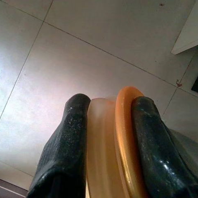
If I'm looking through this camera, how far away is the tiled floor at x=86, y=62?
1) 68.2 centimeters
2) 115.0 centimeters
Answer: 1
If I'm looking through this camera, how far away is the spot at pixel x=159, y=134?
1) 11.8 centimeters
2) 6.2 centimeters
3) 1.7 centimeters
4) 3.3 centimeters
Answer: 2
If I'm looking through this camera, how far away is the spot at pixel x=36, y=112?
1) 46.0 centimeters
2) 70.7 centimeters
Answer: 2
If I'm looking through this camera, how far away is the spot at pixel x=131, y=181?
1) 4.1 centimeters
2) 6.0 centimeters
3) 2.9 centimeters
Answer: 2
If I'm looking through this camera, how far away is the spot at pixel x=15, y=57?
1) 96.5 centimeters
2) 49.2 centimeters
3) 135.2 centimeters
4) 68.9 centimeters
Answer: 4
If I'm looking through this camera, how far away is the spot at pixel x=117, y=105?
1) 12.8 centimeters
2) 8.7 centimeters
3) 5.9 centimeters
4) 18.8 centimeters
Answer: 2
